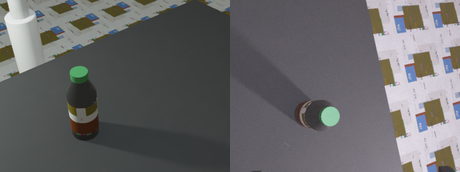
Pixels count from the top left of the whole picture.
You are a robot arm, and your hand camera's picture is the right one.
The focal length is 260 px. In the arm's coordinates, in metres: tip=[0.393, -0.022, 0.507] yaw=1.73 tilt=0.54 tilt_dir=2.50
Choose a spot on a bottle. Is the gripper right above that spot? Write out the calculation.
Bottle: pixel (316, 115)
Spot straight below the gripper: (264, 121)
Offset right in the image ≈ 0.068 m
Offset up in the image ≈ 0.013 m
Image right, in the arm's axes = (cos(yaw), sin(yaw)) = (cos(1.73), sin(1.73)) = (-0.159, 0.987)
Image up, in the arm's axes = (-sin(yaw), cos(yaw)) = (-0.987, -0.159)
Move = offset right × image right + offset up × image up = 0.068 × (-0.159, 0.987) + 0.013 × (-0.987, -0.159) = (-0.024, 0.065) m
Target = tip + move = (0.393, -0.022) + (-0.024, 0.065) = (0.369, 0.043) m
Length of the move = √((-0.024)² + 0.065²) = 0.069 m
Lined up (within 0.02 m)? 0.069 ≥ 0.02, so no
